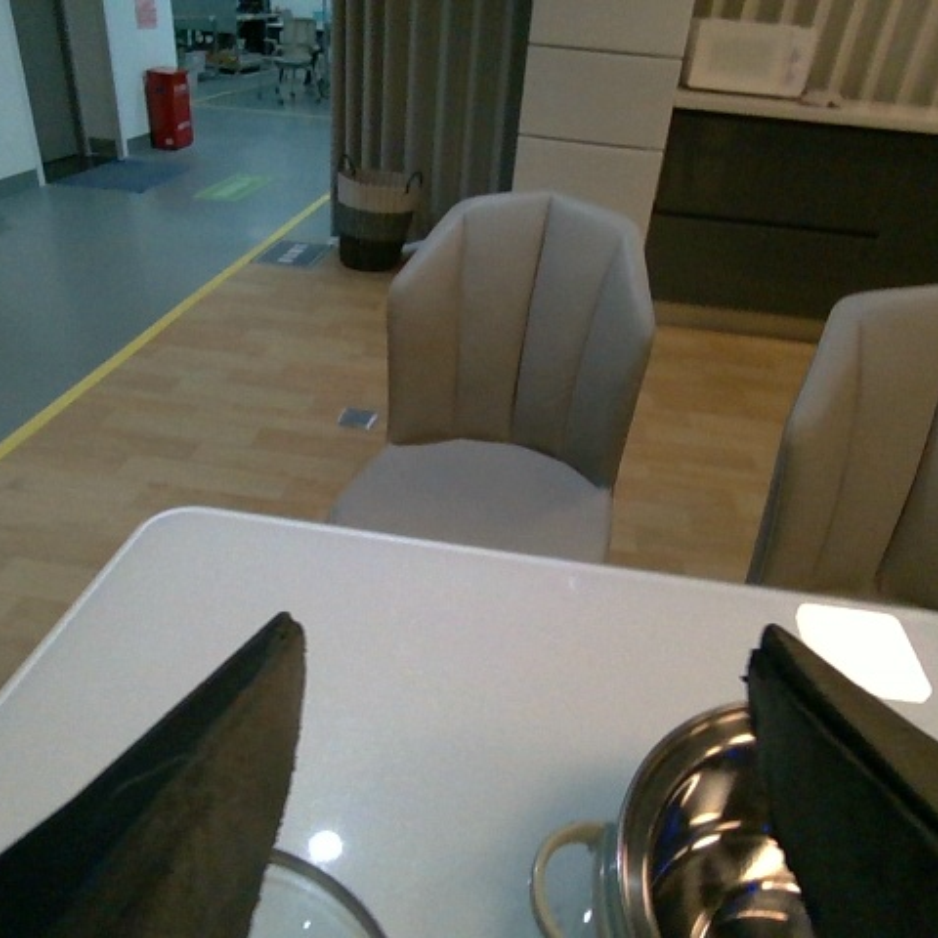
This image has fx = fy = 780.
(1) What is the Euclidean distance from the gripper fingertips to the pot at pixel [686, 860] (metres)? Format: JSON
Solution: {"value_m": 0.380}
